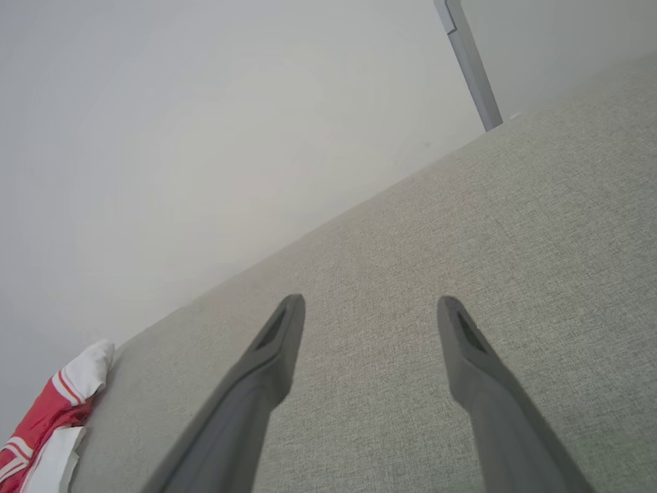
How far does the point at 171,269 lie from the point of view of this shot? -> 799 millimeters
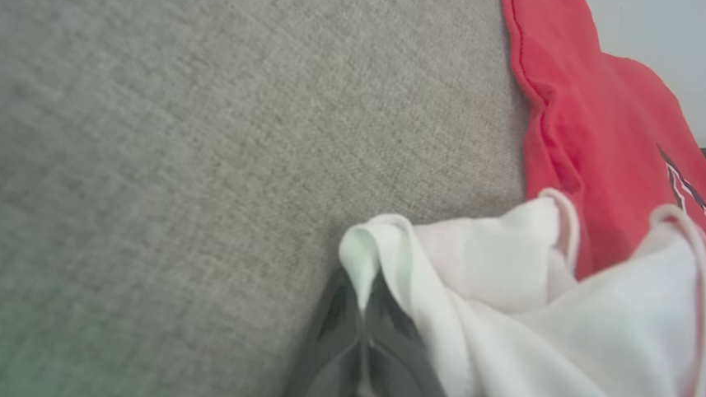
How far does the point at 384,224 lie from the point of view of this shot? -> 86 millimeters
